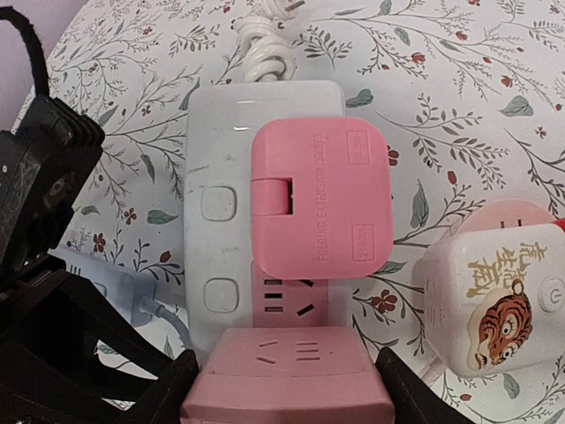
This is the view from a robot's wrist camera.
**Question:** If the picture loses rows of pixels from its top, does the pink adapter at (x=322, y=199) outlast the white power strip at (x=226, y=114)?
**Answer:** Yes

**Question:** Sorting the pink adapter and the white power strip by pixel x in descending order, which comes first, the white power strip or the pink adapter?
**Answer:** The pink adapter

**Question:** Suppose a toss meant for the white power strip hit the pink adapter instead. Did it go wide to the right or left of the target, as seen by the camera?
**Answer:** Right

